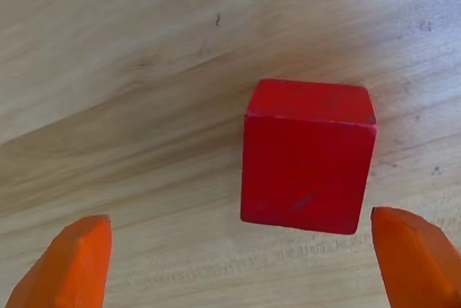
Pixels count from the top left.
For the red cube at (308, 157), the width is 3.9 cm.
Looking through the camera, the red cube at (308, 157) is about 13.6 cm away.
